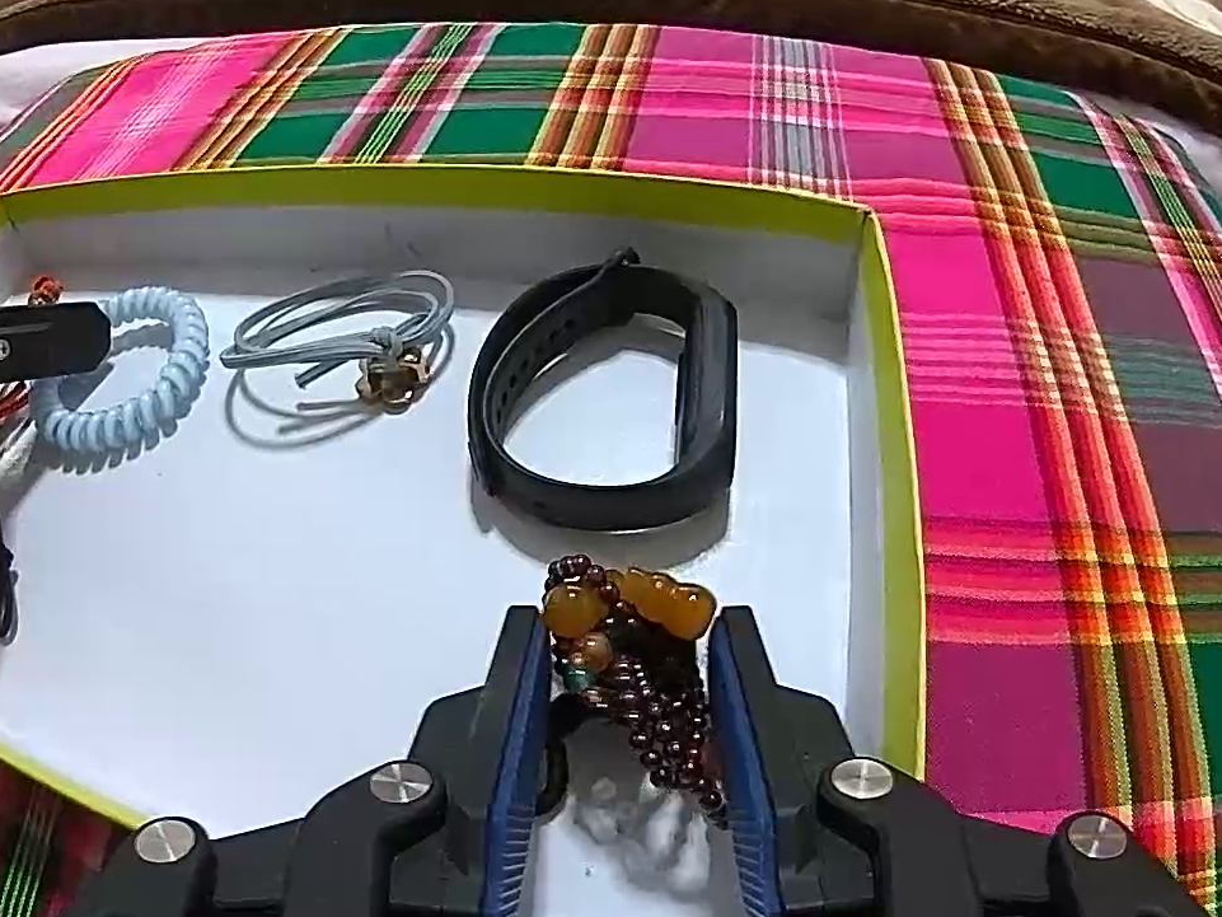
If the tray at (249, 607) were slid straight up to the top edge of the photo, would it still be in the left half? yes
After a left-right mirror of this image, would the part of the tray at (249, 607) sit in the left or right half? right
